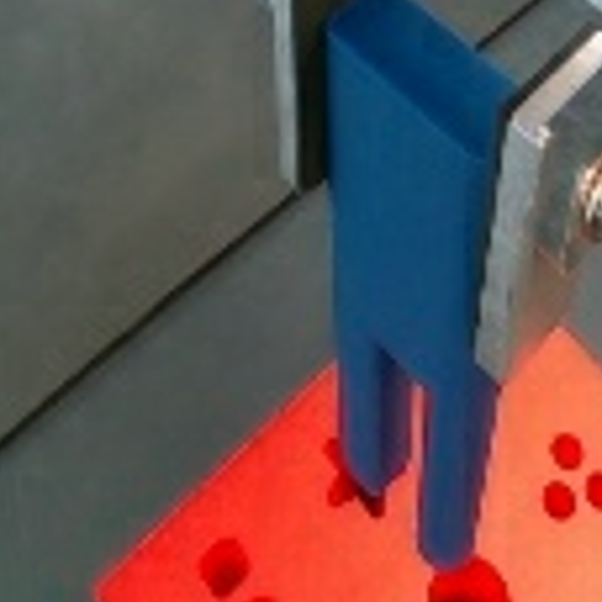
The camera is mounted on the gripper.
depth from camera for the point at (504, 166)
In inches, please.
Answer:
4.7in
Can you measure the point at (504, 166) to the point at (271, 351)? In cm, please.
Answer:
34.7cm
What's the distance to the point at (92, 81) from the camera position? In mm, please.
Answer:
450mm
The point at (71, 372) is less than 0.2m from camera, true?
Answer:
no
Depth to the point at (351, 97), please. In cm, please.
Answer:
14.7cm
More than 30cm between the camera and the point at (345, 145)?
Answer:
no
